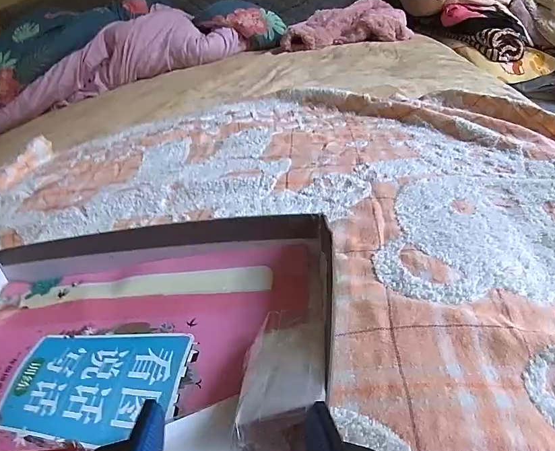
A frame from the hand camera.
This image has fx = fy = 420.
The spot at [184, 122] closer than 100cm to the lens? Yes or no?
Yes.
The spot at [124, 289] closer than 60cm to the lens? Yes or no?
Yes.
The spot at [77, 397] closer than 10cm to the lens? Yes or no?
No.
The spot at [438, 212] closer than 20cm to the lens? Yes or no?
No.
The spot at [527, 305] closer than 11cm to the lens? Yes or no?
No.
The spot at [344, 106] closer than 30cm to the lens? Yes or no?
No.
